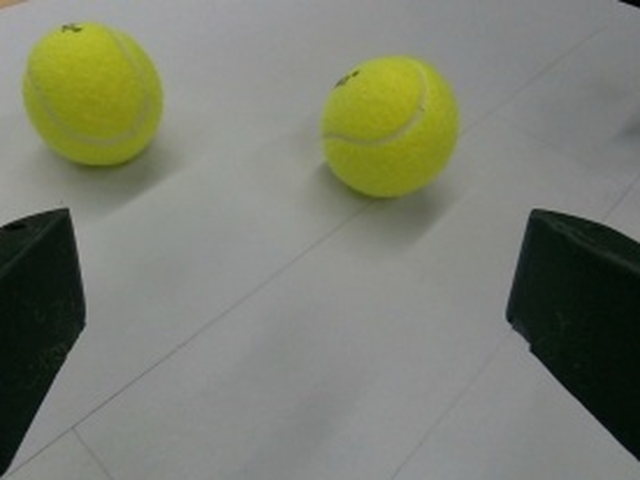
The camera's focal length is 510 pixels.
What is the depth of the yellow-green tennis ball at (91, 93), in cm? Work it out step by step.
Real span ≈ 6.1 cm
Opposite edges: (24, 93), (161, 93)
Apparent span = 161 − 24 = 137 px
Distance = focal length × real span ÷ apparent span = 510 × 6.1 ÷ 137 = 22.7 cm
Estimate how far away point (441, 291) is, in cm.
23.3
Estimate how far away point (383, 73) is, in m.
0.22
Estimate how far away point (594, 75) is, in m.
0.36
